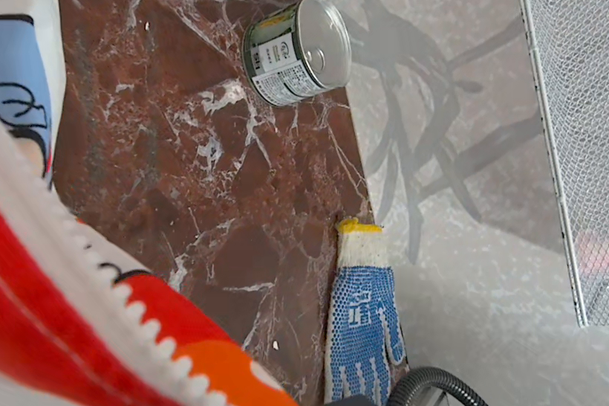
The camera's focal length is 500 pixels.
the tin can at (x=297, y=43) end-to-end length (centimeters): 9.4
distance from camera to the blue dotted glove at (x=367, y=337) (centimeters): 51.2
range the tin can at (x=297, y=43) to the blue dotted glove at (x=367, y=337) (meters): 0.286
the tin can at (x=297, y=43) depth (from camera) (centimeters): 38.7
